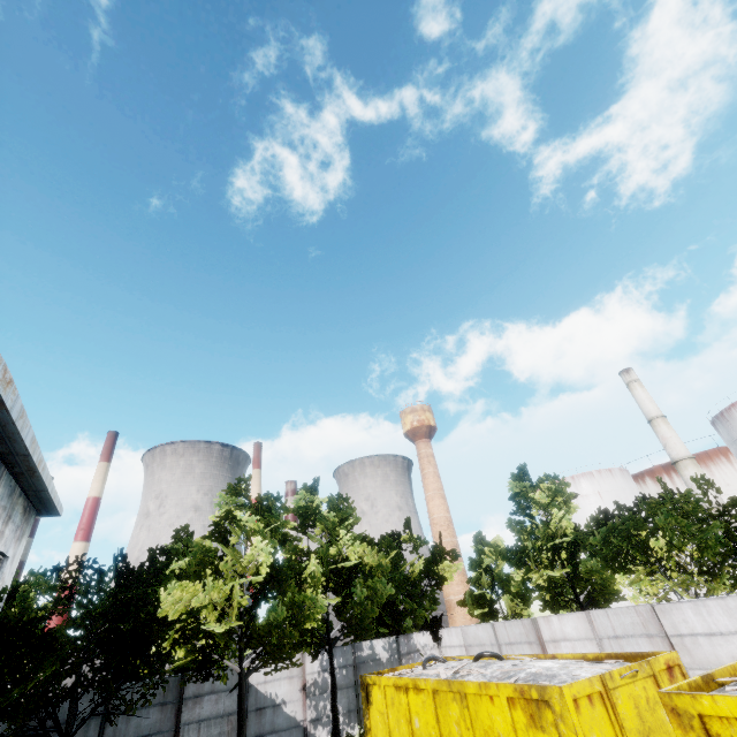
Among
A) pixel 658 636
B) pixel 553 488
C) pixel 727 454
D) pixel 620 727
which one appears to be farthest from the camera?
pixel 727 454

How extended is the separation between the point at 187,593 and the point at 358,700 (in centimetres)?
1331

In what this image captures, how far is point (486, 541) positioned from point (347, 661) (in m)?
12.0

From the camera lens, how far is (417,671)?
15.3 meters

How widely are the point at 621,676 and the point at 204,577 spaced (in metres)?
13.7

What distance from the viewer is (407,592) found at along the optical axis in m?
24.0

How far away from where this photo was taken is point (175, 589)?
12781 mm

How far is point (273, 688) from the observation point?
18.5m

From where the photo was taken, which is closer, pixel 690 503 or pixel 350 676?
pixel 690 503

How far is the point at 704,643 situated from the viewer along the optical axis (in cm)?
1198

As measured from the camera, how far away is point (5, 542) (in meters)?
12.5

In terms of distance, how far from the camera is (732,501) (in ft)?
49.0

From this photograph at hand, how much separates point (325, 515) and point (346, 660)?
8.38 metres

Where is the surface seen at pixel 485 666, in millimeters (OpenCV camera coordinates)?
(4188, 10666, 13203)

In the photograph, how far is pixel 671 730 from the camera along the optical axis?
9.35 meters

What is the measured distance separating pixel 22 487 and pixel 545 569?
23111 mm

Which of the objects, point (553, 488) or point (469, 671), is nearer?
point (469, 671)

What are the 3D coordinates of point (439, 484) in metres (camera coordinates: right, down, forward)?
(14.01, 22.89, 72.88)

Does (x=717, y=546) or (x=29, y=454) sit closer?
(x=29, y=454)

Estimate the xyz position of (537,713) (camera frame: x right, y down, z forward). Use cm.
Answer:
(424, 866, 926)

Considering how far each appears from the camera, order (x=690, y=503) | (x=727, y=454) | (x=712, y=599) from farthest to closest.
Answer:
(x=727, y=454)
(x=690, y=503)
(x=712, y=599)

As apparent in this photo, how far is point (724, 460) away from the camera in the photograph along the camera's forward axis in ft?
219

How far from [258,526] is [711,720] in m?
13.2
